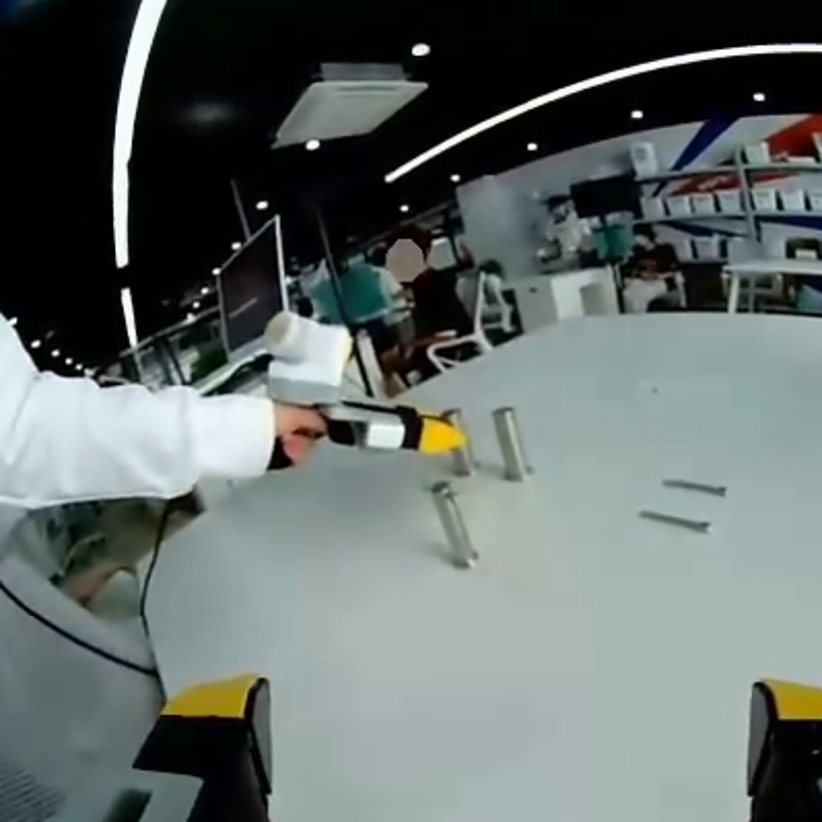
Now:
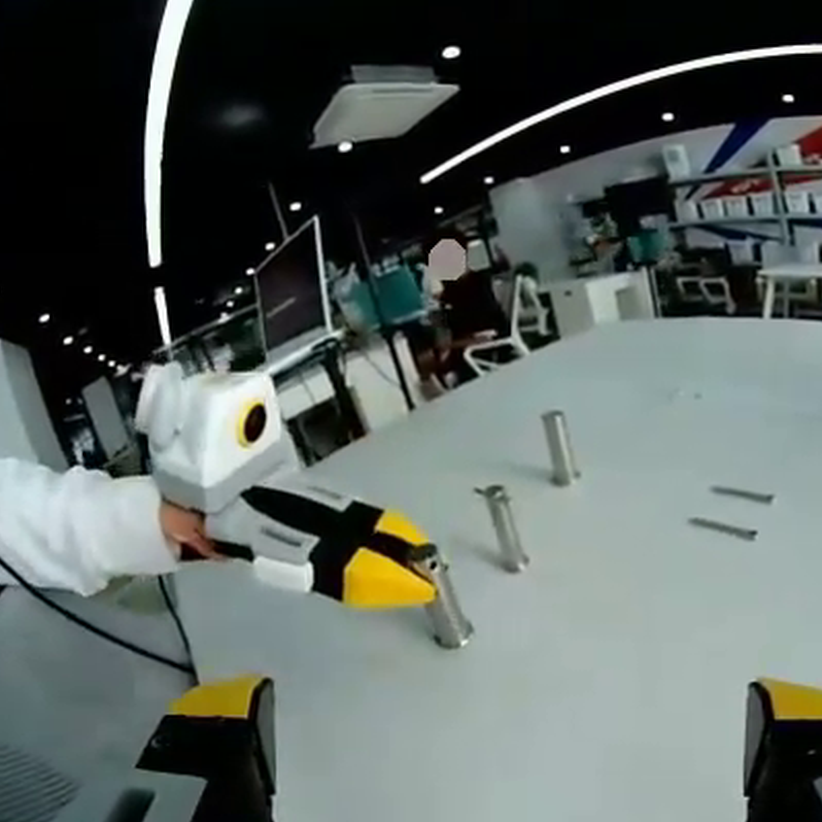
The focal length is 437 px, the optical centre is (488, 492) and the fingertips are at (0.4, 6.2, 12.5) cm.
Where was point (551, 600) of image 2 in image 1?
[501, 597]
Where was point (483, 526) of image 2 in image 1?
[431, 522]
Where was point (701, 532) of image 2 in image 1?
[653, 525]
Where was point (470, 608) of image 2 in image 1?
[421, 606]
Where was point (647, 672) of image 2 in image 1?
[599, 667]
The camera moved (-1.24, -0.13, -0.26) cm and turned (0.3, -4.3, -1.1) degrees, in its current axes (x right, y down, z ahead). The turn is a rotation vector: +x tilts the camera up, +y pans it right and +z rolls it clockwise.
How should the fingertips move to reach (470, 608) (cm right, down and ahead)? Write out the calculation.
Same point in image 1: (421, 606)
Lens distortion: too large to triangulate
Estimated depth ≈ 28.1 cm
Right of the camera ≈ -1.1 cm
Down from the camera ≈ 7.6 cm
Offset = (right, down, depth) − fingertips = (-1.1, 7.6, 28.1) − (0.4, 6.2, 12.5) = (-1.5, 1.4, 15.6) cm
Between the fingers? no
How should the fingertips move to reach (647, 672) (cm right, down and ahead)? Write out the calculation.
Same point in image 1: (599, 667)
Lens distortion: too large to triangulate
Estimated depth ≈ 19.8 cm
Right of the camera ≈ 8.1 cm
Down from the camera ≈ 9.1 cm
Offset = (right, down, depth) − fingertips = (8.1, 9.1, 19.8) − (0.4, 6.2, 12.5) = (7.7, 2.9, 7.3) cm
Between the fingers? no
